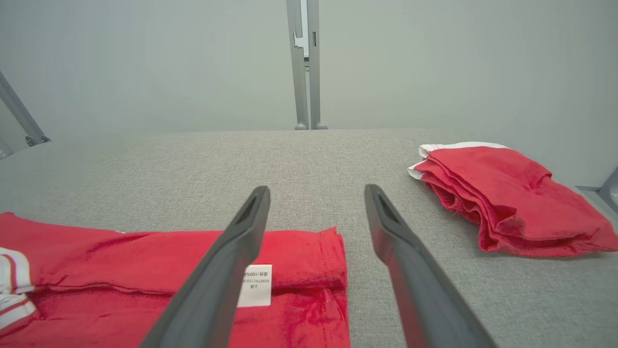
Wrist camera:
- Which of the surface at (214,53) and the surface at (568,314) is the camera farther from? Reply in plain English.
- Looks like the surface at (214,53).
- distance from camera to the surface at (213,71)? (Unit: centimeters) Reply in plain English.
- Somewhere near 70.3 cm.
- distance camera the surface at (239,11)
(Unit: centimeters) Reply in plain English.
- I'd estimate 61.1 cm.
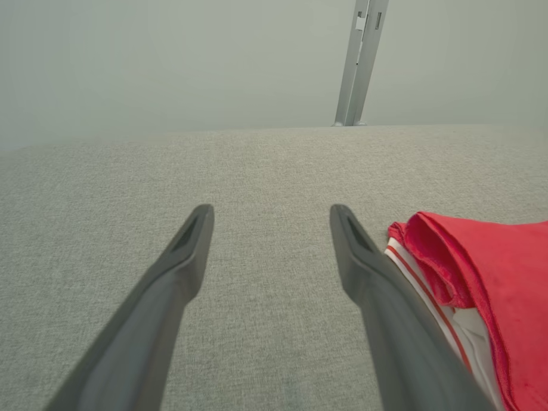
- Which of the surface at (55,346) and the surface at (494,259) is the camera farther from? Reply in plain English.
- Looks like the surface at (494,259).
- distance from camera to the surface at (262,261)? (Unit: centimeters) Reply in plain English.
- Somewhere near 22.2 cm.
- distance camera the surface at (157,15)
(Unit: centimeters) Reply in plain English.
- I'd estimate 55.8 cm.
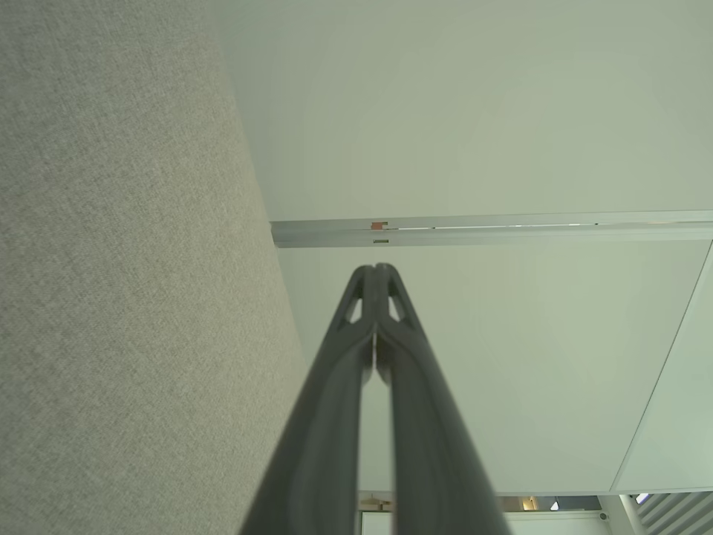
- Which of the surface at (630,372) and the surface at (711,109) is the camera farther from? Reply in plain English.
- Looks like the surface at (630,372).
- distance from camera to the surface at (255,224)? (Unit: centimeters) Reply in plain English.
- Somewhere near 38.7 cm.
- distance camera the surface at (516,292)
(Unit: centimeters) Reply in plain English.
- I'd estimate 82.3 cm.
